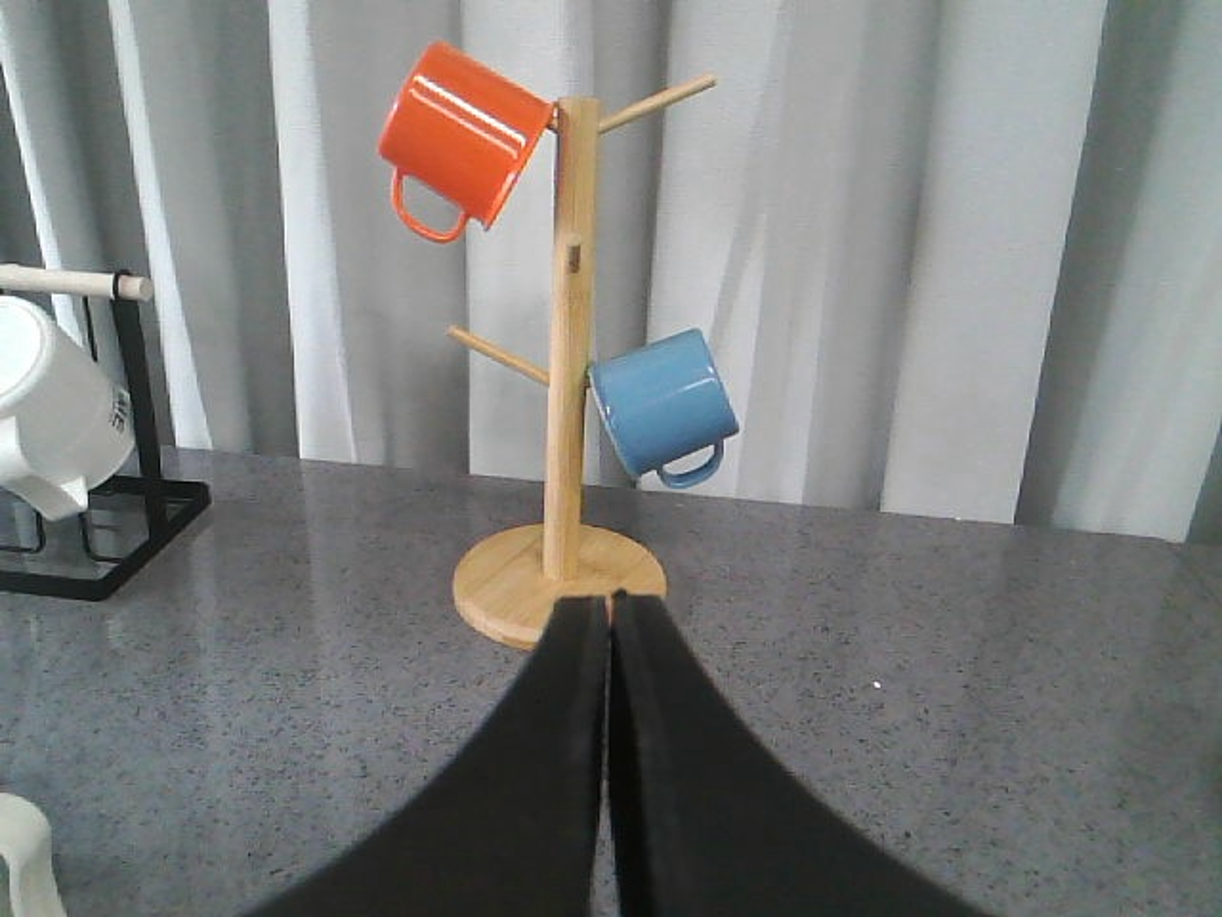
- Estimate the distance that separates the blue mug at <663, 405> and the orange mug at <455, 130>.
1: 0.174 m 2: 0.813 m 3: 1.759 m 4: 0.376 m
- 1
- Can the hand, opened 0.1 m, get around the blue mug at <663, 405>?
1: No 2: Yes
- 2
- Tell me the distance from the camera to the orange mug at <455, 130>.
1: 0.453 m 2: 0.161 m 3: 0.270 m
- 1
